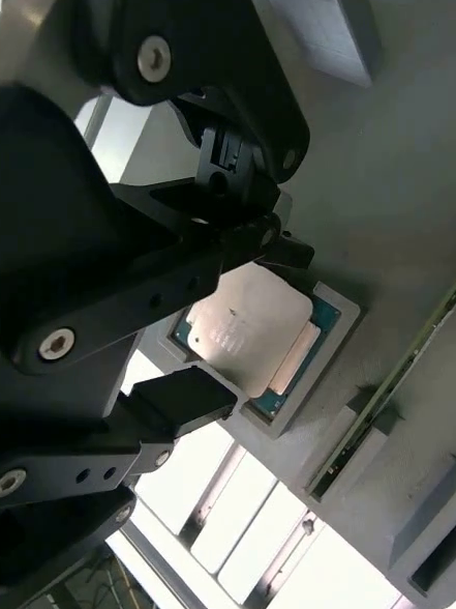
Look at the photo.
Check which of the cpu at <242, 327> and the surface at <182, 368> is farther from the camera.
The farther one is the surface at <182, 368>.
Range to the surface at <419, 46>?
I'd estimate 136 millimeters.
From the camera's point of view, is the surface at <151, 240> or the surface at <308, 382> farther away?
The surface at <308, 382>, it's more distant.
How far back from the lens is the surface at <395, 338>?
It's roughly 139 millimeters from the lens.
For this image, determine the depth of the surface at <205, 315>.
Approximately 161 millimeters.
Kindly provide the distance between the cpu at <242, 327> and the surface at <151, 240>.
The distance is about 71 millimeters.
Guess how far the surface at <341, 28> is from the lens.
I'd say 120 millimeters.
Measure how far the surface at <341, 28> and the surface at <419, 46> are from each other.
The distance is about 35 millimeters.
